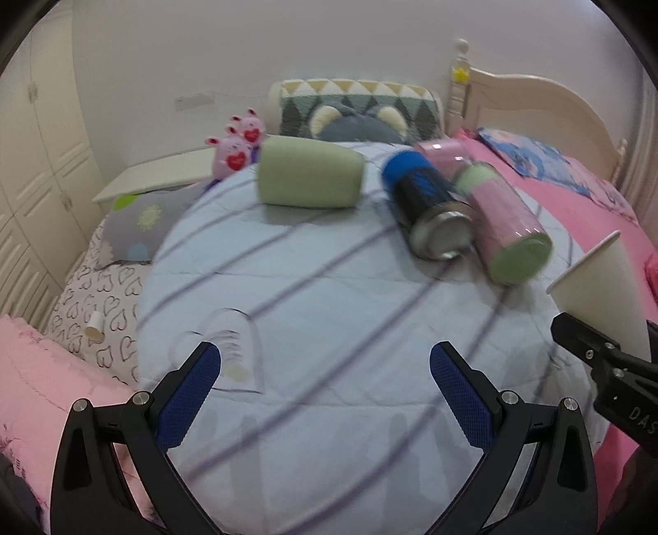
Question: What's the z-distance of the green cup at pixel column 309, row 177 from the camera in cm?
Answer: 23.0 cm

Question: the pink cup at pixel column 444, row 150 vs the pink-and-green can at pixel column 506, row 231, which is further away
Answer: The pink cup

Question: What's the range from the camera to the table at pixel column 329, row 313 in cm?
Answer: 17.4 cm

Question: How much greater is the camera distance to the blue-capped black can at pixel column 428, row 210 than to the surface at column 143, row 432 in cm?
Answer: 13.7 cm

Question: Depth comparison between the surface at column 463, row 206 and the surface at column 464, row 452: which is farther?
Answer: The surface at column 463, row 206

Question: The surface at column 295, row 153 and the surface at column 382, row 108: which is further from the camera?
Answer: The surface at column 382, row 108

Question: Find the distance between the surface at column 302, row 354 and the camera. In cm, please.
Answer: 15.3 cm

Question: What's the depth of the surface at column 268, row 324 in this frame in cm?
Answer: 16.8 cm

